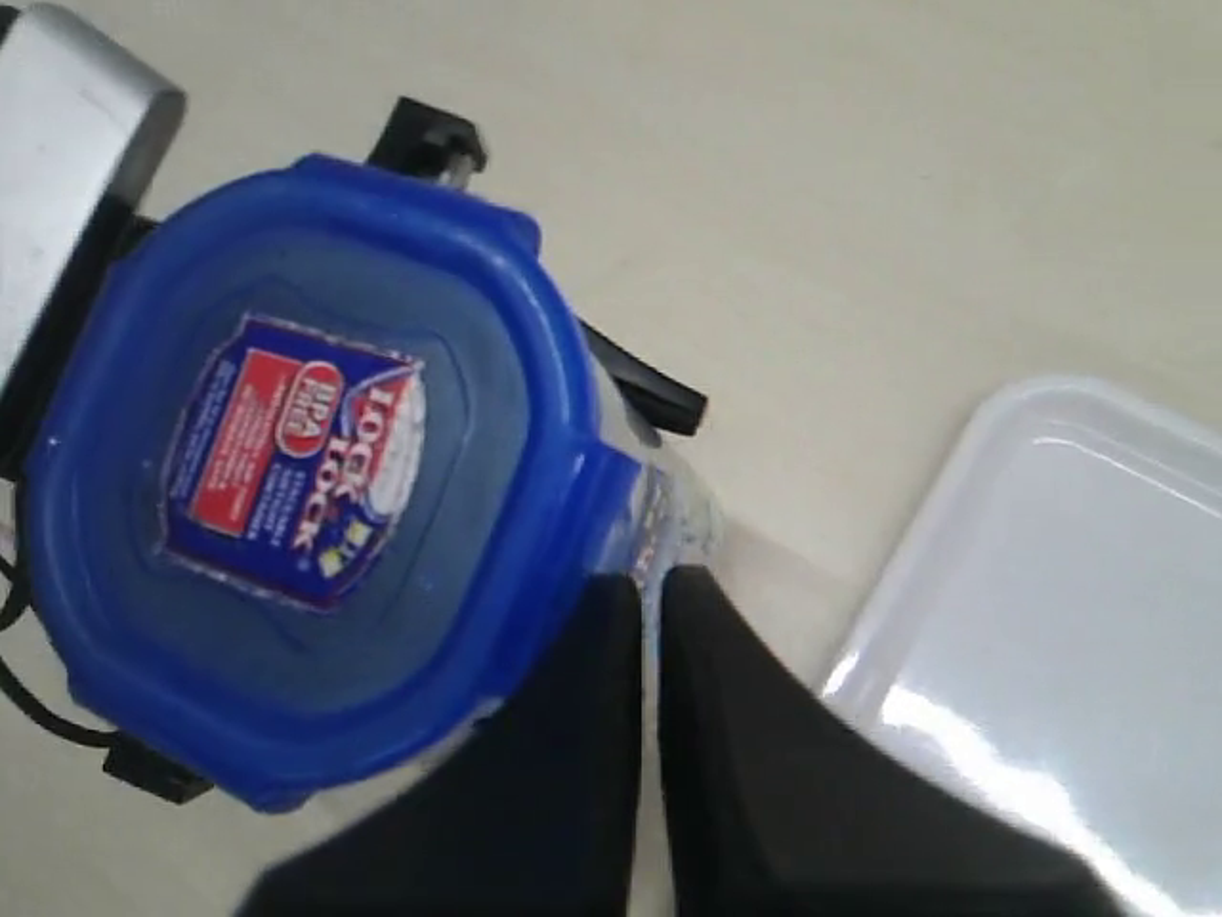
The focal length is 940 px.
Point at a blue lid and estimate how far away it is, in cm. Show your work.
Position in the image: (325, 486)
Opposite edges: (181, 758), (462, 194)
Span in pixels = sqrt((462 - 181)**2 + (758 - 194)**2) = 630 px
True span ~ 7.9 cm
Depth = focal length * true span / span in pixels = 940 * 7.9 / 630 = 11.8 cm
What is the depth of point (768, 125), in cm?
36.1
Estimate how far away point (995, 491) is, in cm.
29.8
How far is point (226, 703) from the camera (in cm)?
11.8
